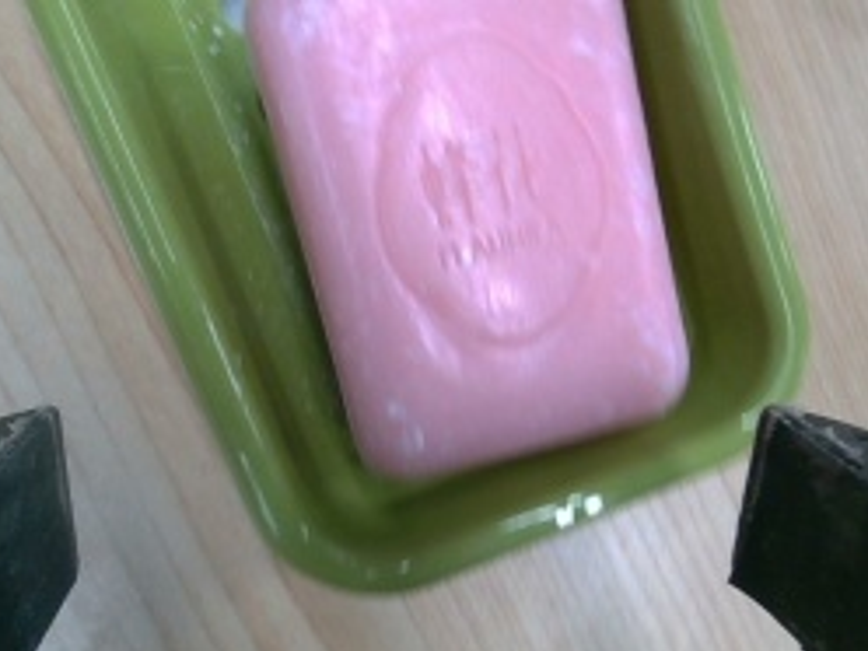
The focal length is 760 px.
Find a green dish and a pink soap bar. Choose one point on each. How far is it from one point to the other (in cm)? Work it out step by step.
Green dish: at (372, 533), depth: about 11.8 cm
Pink soap bar: at (453, 106), depth: about 10.1 cm
Difference in the image plane: about 6.0 cm
Depth difference = 11.8 - 10.1 = 1.7 cm
Distance = sqrt(difference in the image plane^2 + depth difference^2) = sqrt(6.0^2 + 1.7^2) = 6.2 cm
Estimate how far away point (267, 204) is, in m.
0.117
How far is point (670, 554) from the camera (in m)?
0.155
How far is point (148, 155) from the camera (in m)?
0.109
